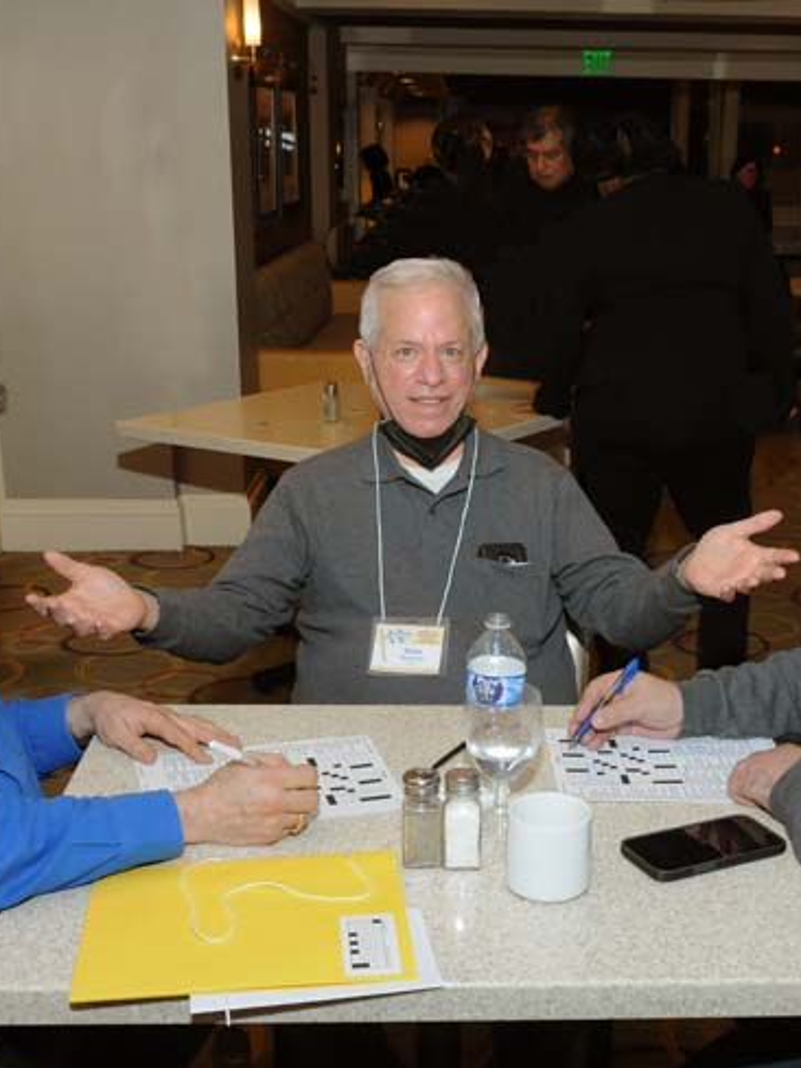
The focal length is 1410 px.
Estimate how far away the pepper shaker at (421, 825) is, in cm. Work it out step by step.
Opposite edges: (422, 767), (421, 868)
Actual span: about 12.0 cm
Span in the image = sqrt((422 - 421)^2 + (868 - 767)^2) = 101 px
Depth = focal length * actual span / span in the image = 1410 * 12.0 / 101 = 167.5 cm
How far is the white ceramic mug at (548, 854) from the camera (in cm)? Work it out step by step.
Opposite edges: (548, 791), (548, 903)
Actual span: about 12.7 cm
Span in the image = 903 - 791 = 112 px
Depth = focal length * actual span / span in the image = 1410 * 12.7 / 112 = 159.9 cm
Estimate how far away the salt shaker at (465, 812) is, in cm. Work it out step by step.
Opposite edges: (463, 766), (462, 870)
Actual span: about 12.4 cm
Span in the image = sqrt((463 - 462)^2 + (870 - 766)^2) = 104 px
Depth = focal length * actual span / span in the image = 1410 * 12.4 / 104 = 168.1 cm
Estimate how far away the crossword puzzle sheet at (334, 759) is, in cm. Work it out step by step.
Opposite edges: (143, 789), (395, 774)
Actual span: about 35.3 cm
Span in the image = sqrt((395 - 143)^2 + (789 - 774)^2) = 252 px
Depth = focal length * actual span / span in the image = 1410 * 35.3 / 252 = 197.5 cm
